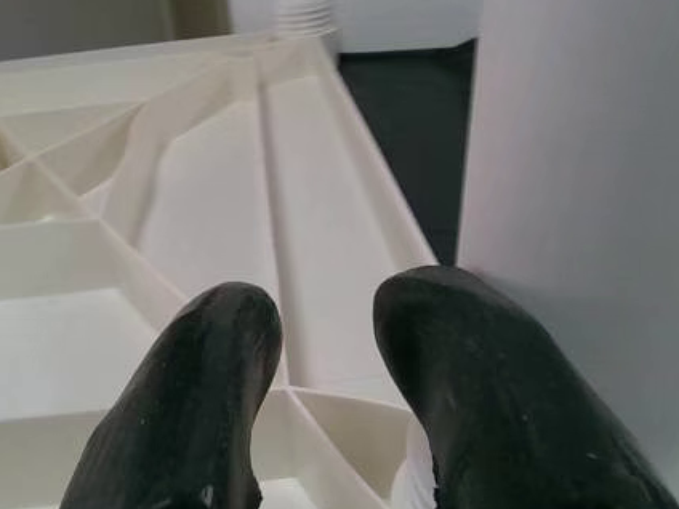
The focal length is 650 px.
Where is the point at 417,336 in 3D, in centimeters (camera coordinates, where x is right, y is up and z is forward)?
(1.0, -1.1, 8.6)

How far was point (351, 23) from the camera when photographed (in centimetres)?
48.1

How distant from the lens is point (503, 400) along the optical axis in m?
0.068

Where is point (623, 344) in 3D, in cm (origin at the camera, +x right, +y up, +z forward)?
(3.6, -1.1, 8.7)

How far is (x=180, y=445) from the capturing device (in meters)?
0.061

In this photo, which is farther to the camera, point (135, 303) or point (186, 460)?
point (135, 303)

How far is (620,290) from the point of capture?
8.2 cm

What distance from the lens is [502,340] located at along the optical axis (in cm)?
7.5

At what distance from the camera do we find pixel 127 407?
66mm

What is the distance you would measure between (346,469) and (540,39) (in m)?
0.079

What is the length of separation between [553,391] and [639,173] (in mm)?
27

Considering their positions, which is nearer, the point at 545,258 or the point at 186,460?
the point at 186,460

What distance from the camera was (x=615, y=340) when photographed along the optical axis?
0.086 metres

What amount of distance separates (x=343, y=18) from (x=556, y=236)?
0.437 meters

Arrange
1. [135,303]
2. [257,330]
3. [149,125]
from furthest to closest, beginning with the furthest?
1. [149,125]
2. [135,303]
3. [257,330]

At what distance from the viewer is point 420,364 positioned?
0.277 feet

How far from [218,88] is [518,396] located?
0.382 meters

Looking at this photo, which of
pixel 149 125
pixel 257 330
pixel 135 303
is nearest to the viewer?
pixel 257 330

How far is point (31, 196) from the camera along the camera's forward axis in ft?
0.946

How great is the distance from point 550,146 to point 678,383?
0.039 meters

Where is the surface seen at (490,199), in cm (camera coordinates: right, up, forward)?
(1.9, 0.7, 8.6)
